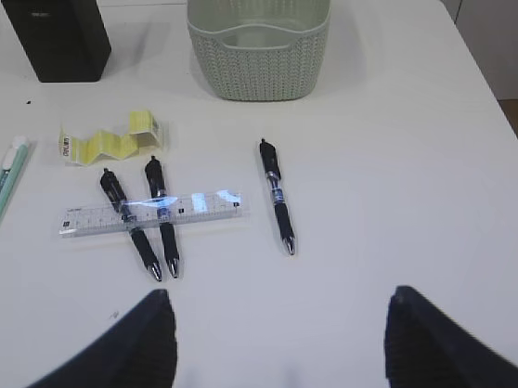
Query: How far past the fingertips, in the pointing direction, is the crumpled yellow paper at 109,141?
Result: Roughly 14.4 inches
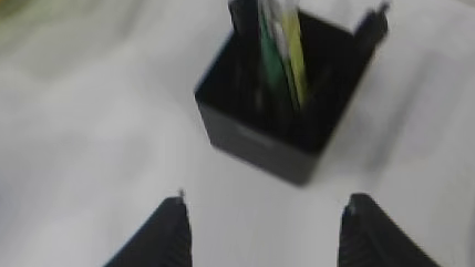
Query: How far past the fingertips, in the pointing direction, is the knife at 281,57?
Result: Roughly 7.4 inches
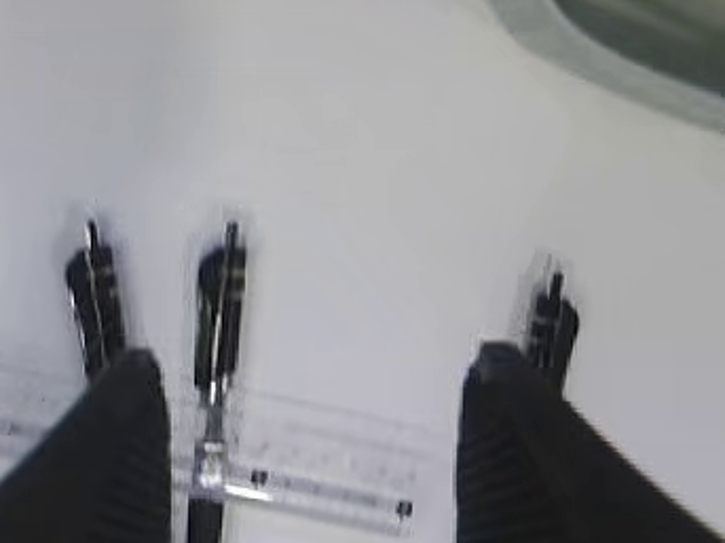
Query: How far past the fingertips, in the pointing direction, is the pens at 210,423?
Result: Roughly 7.0 inches
